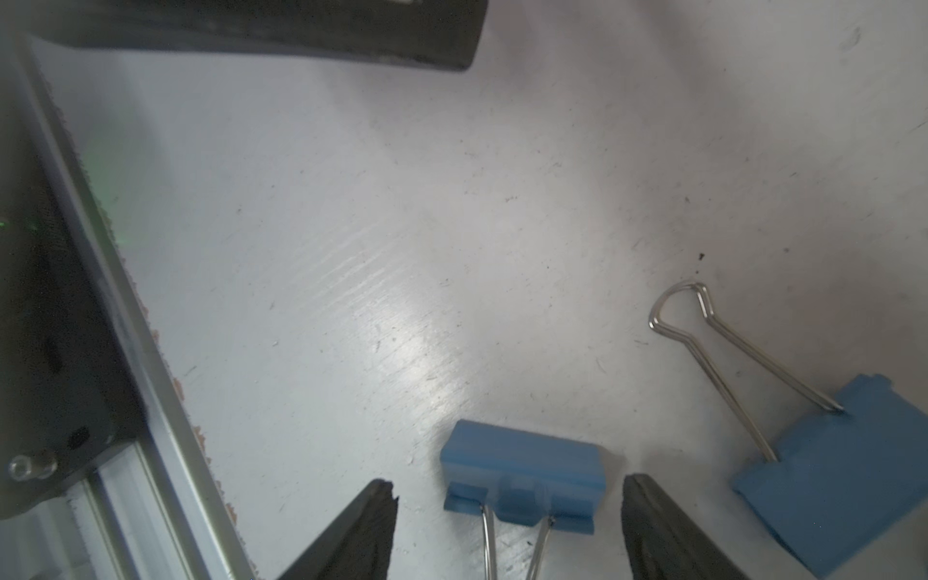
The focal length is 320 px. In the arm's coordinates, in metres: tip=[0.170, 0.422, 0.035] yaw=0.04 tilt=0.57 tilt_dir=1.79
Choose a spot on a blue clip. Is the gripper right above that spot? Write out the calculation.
Blue clip: at (522, 471)
Spot straight below the gripper: (501, 482)
Offset right in the picture ~ 0.006 m
Offset up in the picture ~ 0.004 m
Picture right, in the arm's axes = (cos(yaw), sin(yaw)) = (cos(0.04), sin(0.04)) = (0.999, 0.040)
Picture up, in the arm's axes = (-sin(yaw), cos(yaw)) = (-0.040, 0.999)
Move = offset right * picture right + offset up * picture up = 0.006 * (0.999, 0.040) + 0.004 * (-0.040, 0.999) = (0.006, 0.004) m
Target = tip + move = (0.170, 0.422) + (0.006, 0.004) = (0.176, 0.426) m
Distance to move = sqrt(0.006**2 + 0.004**2) = 0.007 m
Lined up (within 0.02 m)? 0.007 < 0.02, so yes
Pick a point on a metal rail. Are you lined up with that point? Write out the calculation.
Metal rail: at (150, 392)
Spot straight below the gripper: (501, 482)
Offset right in the picture ~ -0.143 m
Offset up in the picture ~ 0.020 m
Picture right, in the arm's axes = (cos(yaw), sin(yaw)) = (cos(0.04), sin(0.04)) = (0.999, 0.040)
Picture up, in the arm's axes = (-sin(yaw), cos(yaw)) = (-0.040, 0.999)
Move = offset right * picture right + offset up * picture up = -0.143 * (0.999, 0.040) + 0.020 * (-0.040, 0.999) = (-0.144, 0.014) m
Target = tip + move = (0.170, 0.422) + (-0.144, 0.014) = (0.026, 0.436) m
Distance to move = sqrt((-0.144)**2 + 0.014**2) = 0.145 m
Lined up (within 0.02 m)? 0.145 >= 0.02, so no
